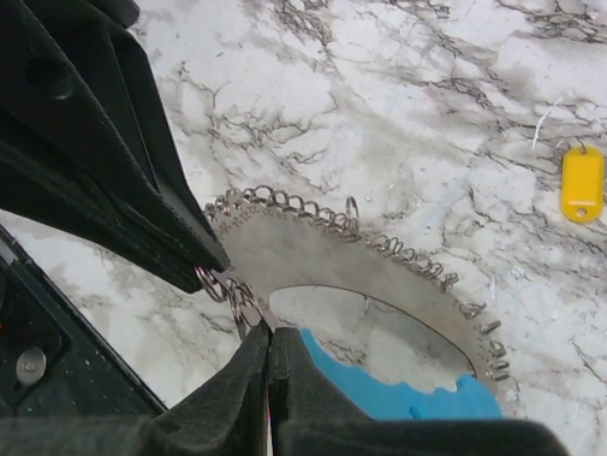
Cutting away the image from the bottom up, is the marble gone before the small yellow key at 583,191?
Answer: no
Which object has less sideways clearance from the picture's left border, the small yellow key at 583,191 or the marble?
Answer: the marble
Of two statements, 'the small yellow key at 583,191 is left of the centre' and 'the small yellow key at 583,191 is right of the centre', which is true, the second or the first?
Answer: the second
